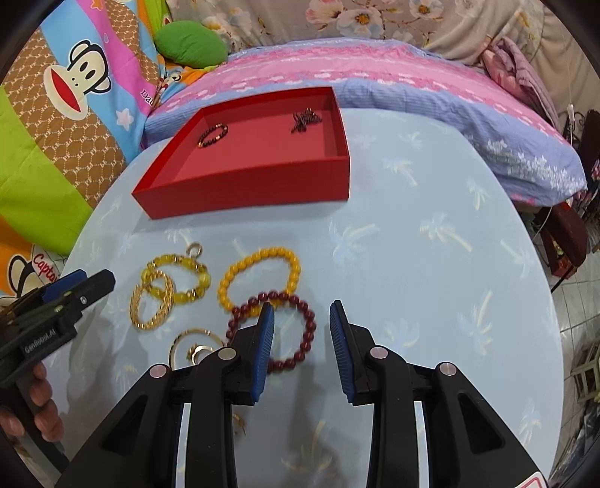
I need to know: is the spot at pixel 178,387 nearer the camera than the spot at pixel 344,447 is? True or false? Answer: true
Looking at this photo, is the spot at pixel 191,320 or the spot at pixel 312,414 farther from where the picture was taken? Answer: The spot at pixel 191,320, I'd say.
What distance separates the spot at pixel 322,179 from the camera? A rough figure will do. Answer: It's roughly 8 inches from the lens.
